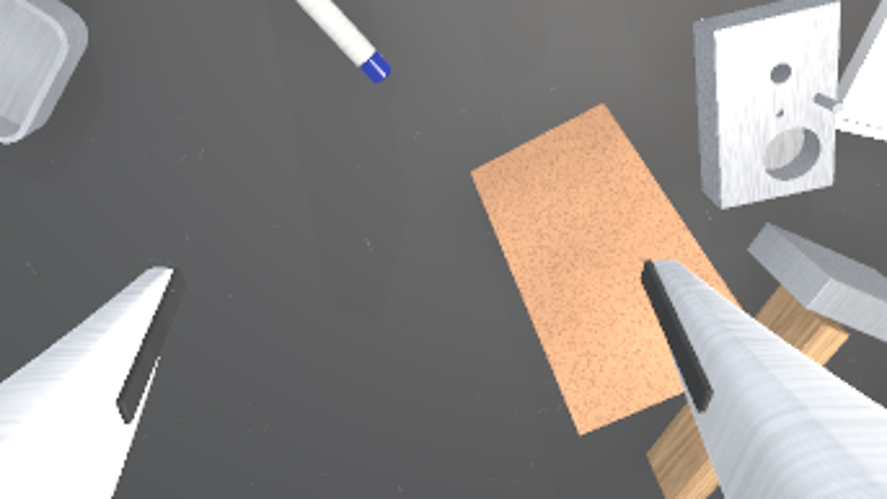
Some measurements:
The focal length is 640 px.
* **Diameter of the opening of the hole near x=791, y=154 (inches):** 1.2
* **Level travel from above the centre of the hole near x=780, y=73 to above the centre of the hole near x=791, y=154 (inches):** 1.9
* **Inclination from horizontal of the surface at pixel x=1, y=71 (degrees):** 0
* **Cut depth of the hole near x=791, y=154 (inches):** 0.6
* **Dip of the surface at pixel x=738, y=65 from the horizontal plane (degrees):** 0
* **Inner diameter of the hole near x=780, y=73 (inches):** 0.4
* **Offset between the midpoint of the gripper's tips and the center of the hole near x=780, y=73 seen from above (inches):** 7.5
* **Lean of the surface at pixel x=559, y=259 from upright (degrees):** 27
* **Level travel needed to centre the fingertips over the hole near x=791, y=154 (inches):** 8.5
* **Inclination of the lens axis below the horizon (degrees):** 60
